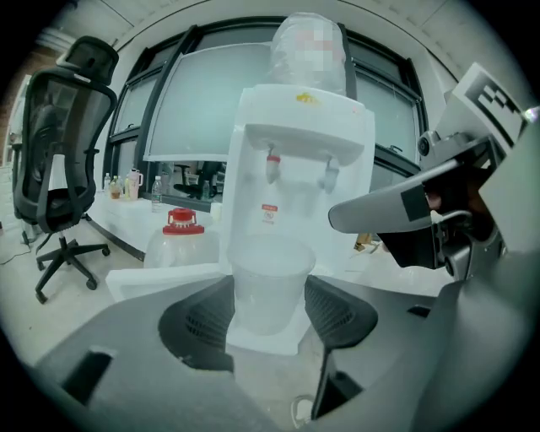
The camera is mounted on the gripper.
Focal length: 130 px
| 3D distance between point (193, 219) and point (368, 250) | 86.1cm. |
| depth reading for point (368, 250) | 60.9cm. |
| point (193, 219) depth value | 38.4cm. |
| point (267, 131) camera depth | 22.1cm. |
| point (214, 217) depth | 69.7cm. |
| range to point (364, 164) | 21.4cm. |
